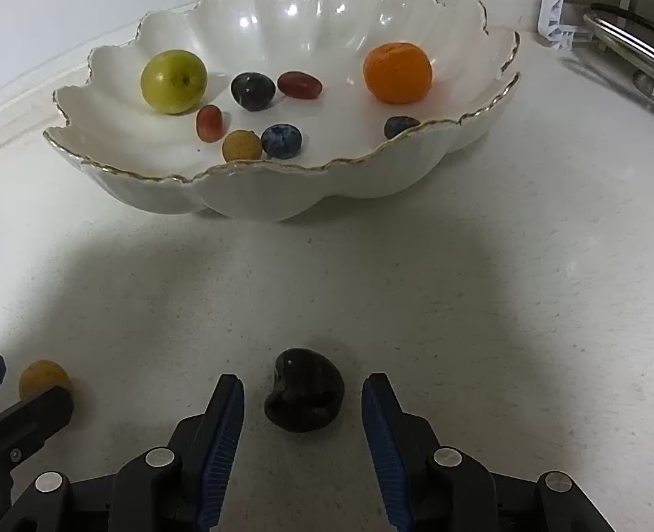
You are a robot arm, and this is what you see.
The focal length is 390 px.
the surface at column 406, row 494 camera depth = 7 centimeters.
the surface at column 78, row 440 camera depth = 13 centimeters.
the surface at column 52, row 10 camera depth = 24 centimeters.
the surface at column 604, row 390 camera depth = 13 centimeters.
the surface at column 554, row 140 camera depth = 22 centimeters.
